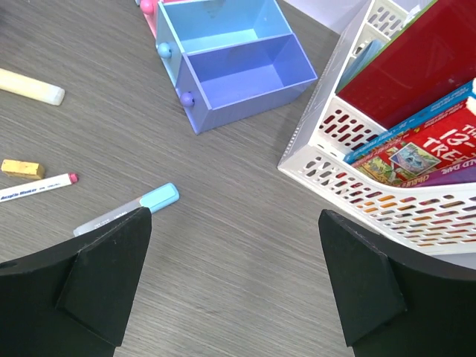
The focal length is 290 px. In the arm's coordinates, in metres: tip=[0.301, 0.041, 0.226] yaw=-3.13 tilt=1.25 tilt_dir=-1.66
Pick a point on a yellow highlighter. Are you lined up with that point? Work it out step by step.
Yellow highlighter: pixel (20, 85)
Spot straight below the gripper: (185, 254)
Error right in the picture ≈ -0.202 m
Error up in the picture ≈ 0.178 m
Picture right, in the arm's axes = (cos(yaw), sin(yaw)) = (cos(-3.13), sin(-3.13)) = (-1.000, -0.012)
Picture up, in the arm's axes = (-sin(yaw), cos(yaw)) = (0.012, -1.000)
Move = error right × picture right + error up × picture up = -0.202 × (-1.000, -0.012) + 0.178 × (0.012, -1.000) = (0.204, -0.176) m
New position = tip + move = (0.301, 0.041) + (0.204, -0.176) = (0.505, -0.135) m
Distance to move = √(0.204² + (-0.176)²) = 0.269 m
Lined up (within 0.02 m)? 0.269 ≥ 0.02, so no
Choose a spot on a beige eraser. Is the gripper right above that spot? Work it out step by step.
Beige eraser: pixel (18, 169)
Spot straight below the gripper: (185, 254)
Error right in the picture ≈ -0.178 m
Error up in the picture ≈ 0.077 m
Picture right, in the arm's axes = (cos(yaw), sin(yaw)) = (cos(-3.13), sin(-3.13)) = (-1.000, -0.012)
Picture up, in the arm's axes = (-sin(yaw), cos(yaw)) = (0.012, -1.000)
Move = error right × picture right + error up × picture up = -0.178 × (-1.000, -0.012) + 0.077 × (0.012, -1.000) = (0.179, -0.075) m
New position = tip + move = (0.301, 0.041) + (0.179, -0.075) = (0.480, -0.034) m
Distance to move = √(0.179² + (-0.075)²) = 0.194 m
Lined up (within 0.02 m)? 0.194 ≥ 0.02, so no
